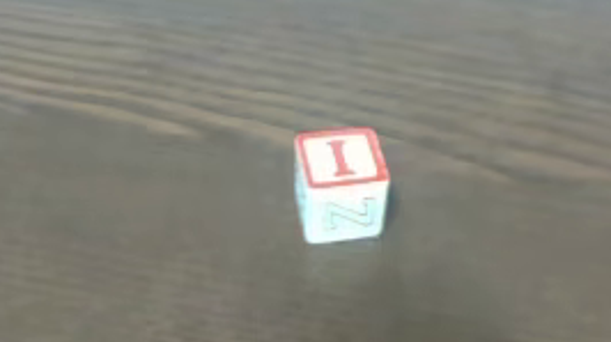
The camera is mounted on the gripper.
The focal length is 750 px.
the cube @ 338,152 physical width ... 3.3cm.
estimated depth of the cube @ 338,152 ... 27.7cm.
